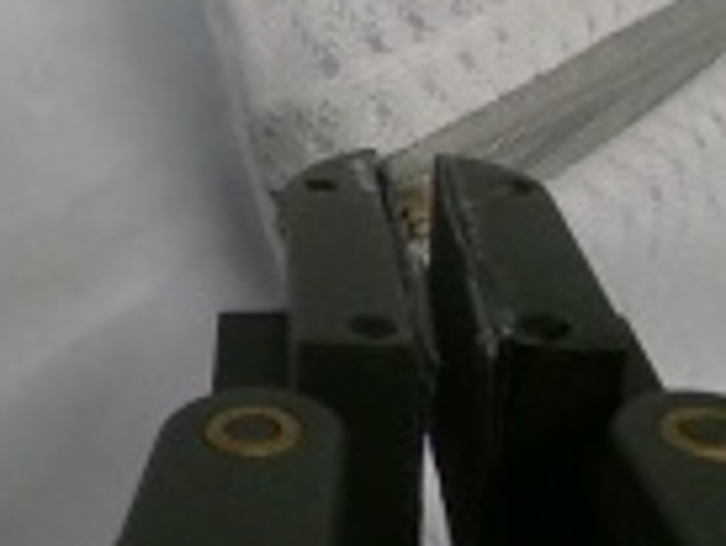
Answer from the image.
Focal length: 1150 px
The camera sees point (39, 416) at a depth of 11.4 cm.
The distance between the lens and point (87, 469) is 11.7 cm.
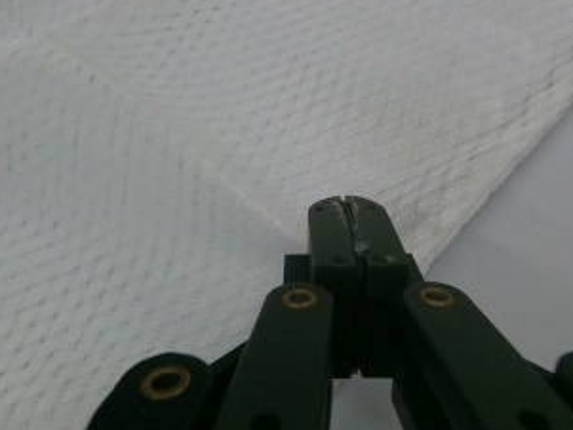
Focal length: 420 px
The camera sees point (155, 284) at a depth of 11.3 cm.
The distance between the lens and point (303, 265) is 8.9 cm.
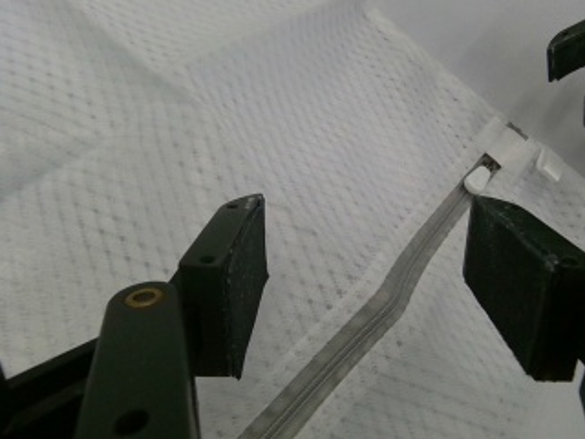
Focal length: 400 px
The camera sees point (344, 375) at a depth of 14.7 cm.
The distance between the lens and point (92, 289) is 14.2 cm.
